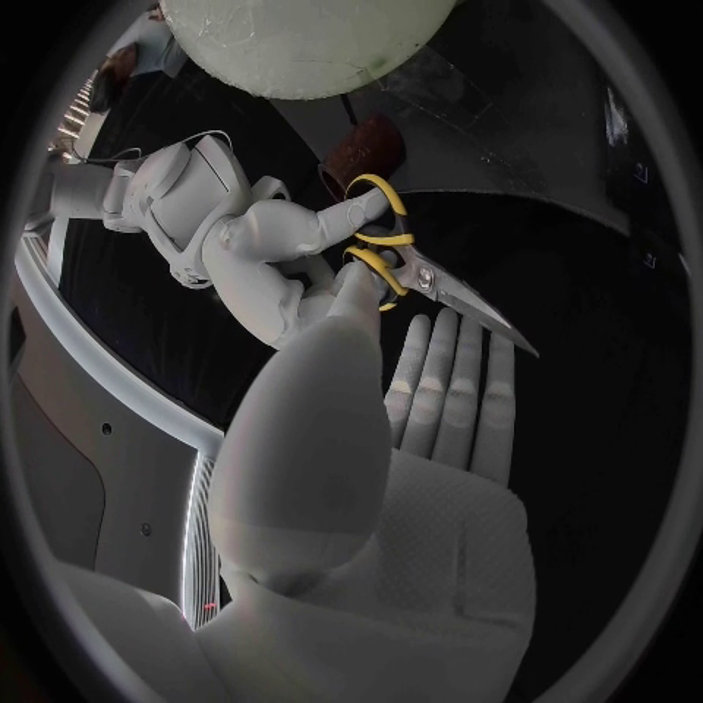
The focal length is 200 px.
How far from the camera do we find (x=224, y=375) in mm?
1247

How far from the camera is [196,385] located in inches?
47.67

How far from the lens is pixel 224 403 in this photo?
1346 mm

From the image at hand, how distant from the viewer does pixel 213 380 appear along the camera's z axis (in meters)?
1.231

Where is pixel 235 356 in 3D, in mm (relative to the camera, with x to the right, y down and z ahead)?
(-809, 26, 1209)

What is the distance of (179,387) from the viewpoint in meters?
1.164

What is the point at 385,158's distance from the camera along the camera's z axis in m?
0.220

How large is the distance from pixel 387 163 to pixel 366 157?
1.26 inches

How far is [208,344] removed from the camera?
1111mm

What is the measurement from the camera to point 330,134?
1.083 feet

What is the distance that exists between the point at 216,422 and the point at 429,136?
6.230ft

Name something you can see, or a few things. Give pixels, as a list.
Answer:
- blades (473,309)

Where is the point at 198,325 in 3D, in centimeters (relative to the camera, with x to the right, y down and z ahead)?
(-99.1, -13.2, 103.1)
